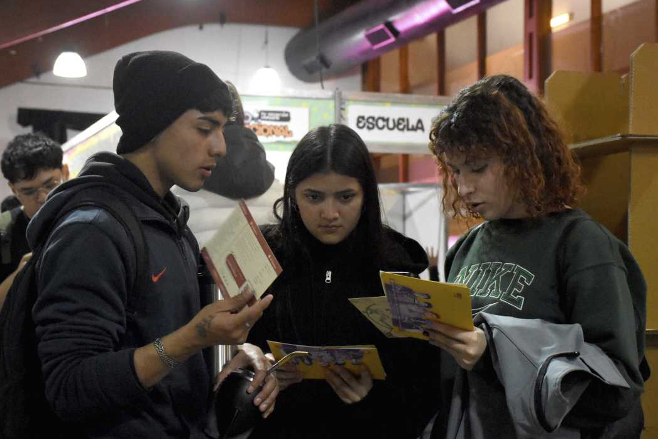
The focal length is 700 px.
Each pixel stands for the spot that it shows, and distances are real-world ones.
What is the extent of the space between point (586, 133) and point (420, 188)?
3.08 m

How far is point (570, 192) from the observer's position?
5.54 ft

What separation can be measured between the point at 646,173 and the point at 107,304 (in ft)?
6.45

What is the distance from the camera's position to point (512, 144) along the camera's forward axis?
5.44ft

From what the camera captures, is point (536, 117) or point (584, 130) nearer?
point (536, 117)

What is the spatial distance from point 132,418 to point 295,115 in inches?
164

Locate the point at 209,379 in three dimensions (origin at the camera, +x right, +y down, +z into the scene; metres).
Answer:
(-0.28, 0.37, 1.61)

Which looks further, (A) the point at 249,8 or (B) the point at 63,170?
(A) the point at 249,8

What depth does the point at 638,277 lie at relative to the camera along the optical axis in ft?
5.26

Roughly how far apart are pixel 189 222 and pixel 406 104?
3.01 metres

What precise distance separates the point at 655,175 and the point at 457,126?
3.70 ft

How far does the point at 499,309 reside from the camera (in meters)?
1.63

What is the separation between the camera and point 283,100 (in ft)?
17.3

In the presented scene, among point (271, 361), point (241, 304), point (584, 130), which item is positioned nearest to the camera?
point (241, 304)

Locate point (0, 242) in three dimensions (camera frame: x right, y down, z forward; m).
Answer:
(-1.29, 0.09, 2.73)

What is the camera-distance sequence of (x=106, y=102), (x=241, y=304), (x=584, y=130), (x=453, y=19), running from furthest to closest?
1. (x=106, y=102)
2. (x=453, y=19)
3. (x=584, y=130)
4. (x=241, y=304)

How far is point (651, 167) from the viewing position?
8.13 ft

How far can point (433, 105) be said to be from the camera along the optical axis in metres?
5.98

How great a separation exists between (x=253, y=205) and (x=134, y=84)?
77.4 inches

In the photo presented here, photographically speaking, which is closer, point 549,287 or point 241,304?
point 241,304

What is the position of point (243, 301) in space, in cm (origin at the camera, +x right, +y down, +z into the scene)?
(-16, 15, 128)

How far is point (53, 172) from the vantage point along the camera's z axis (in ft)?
9.66

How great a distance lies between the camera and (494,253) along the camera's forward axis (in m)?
1.72
